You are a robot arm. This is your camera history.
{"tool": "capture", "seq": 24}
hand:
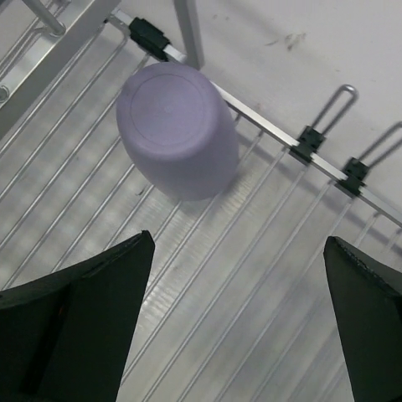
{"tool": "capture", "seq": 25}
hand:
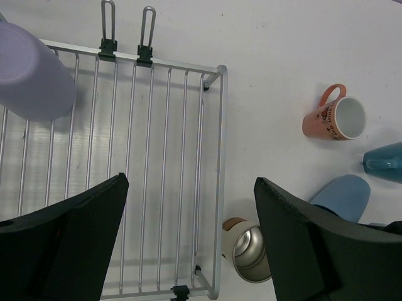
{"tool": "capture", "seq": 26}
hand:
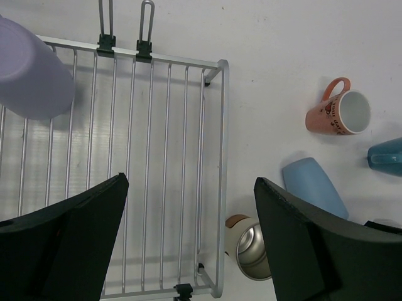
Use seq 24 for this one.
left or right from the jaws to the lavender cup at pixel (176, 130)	left
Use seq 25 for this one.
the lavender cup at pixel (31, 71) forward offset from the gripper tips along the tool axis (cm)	9.7
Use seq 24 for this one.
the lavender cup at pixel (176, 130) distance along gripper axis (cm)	5.1
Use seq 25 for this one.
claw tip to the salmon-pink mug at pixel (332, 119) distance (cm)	31.5
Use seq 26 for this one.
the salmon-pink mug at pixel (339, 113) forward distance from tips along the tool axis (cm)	19.9
